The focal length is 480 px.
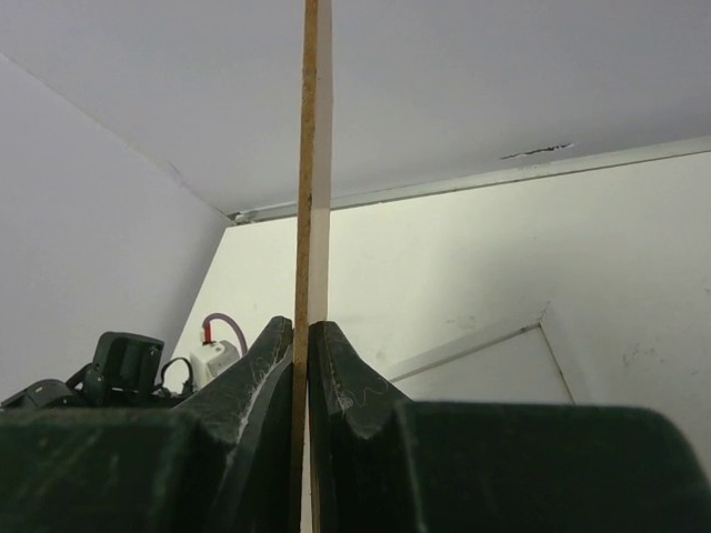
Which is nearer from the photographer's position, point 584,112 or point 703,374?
point 703,374

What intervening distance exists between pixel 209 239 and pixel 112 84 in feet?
1.286

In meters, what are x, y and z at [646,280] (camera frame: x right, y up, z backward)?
(0.294, -0.014, -0.515)

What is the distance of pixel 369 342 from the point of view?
2.200ft

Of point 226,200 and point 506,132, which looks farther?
point 226,200

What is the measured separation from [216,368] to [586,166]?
51.8 centimetres

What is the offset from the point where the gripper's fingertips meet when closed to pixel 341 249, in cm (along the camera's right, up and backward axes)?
(-0.8, 4.6, -65.2)

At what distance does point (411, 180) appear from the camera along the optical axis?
787mm

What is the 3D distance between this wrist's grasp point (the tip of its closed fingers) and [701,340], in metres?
0.457

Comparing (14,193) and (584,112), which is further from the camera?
(14,193)

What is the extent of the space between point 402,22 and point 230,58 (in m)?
0.247

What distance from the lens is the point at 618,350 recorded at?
1.627 feet

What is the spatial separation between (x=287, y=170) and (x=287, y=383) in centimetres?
79.1

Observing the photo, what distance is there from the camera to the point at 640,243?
0.538 m

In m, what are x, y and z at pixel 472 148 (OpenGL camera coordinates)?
(0.161, 0.165, -0.688)

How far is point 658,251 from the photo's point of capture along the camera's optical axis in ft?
1.717

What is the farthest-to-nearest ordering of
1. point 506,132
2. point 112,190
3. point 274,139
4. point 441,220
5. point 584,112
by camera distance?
point 112,190
point 274,139
point 441,220
point 506,132
point 584,112

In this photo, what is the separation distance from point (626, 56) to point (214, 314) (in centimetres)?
72.9

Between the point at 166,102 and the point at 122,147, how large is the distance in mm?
199

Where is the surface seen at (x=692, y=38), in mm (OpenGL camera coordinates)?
(316, 215, -479)

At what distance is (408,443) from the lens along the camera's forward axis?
0.113 ft

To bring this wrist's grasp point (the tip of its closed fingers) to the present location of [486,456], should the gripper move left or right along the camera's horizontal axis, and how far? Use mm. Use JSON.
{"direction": "right", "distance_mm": 25}

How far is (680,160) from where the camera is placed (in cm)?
56.1

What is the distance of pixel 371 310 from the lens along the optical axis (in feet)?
2.292

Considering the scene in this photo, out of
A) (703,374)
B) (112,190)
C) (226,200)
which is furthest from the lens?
(226,200)

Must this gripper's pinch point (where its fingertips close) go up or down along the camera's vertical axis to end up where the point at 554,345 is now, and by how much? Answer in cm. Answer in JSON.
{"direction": "down", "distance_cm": 6.6}

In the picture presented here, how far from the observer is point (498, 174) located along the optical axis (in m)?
0.695
